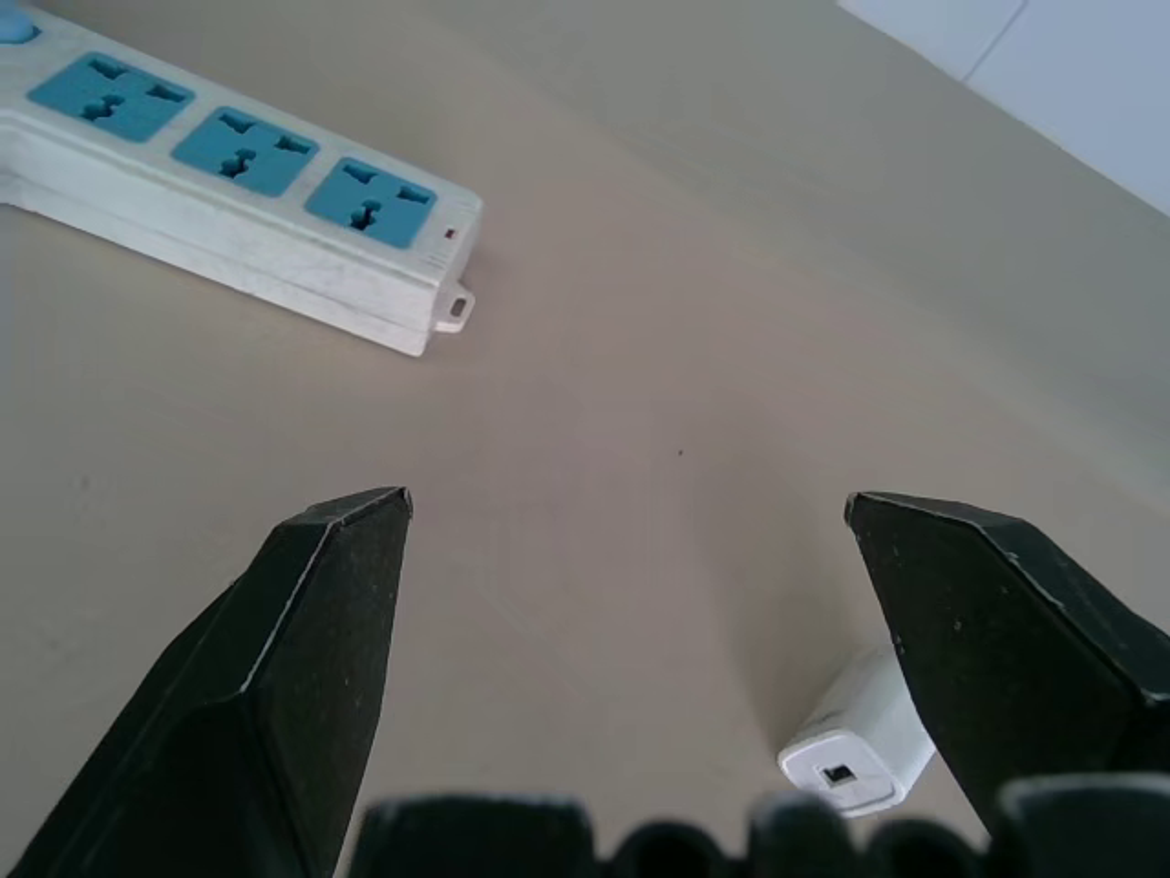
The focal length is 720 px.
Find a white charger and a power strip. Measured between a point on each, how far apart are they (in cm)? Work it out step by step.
White charger: at (863, 749), depth ≈ 20.2 cm
Power strip: at (139, 154), depth ≈ 20.6 cm
Offset across the image ≈ 26.7 cm
Depth offset = 20.6 - 20.2 = 0.4 cm
Distance = √(offset across the image² + depth offset²) = √(26.7² + 0.4²) = 26.7 cm
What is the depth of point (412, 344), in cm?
24.4
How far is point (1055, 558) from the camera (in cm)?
7.0
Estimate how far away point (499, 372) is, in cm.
26.6
